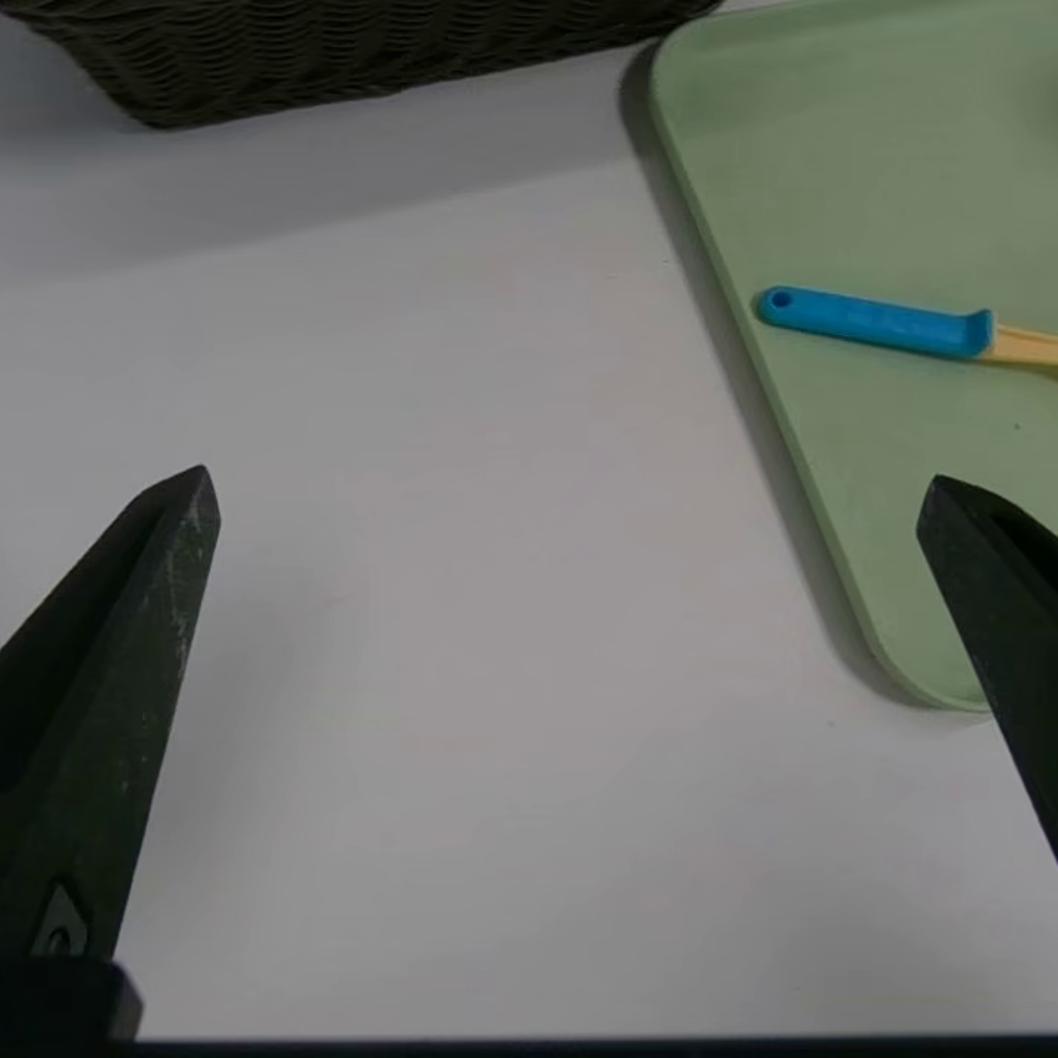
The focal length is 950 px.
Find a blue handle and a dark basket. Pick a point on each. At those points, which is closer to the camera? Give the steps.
Blue handle: pixel (805, 310), depth ≈ 32.4 cm
Dark basket: pixel (197, 60), depth ≈ 29.4 cm
Compare the depths: 29.4 < 32.4
Answer: dark basket
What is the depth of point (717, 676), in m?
0.295
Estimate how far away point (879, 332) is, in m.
0.325
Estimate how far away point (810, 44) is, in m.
0.369
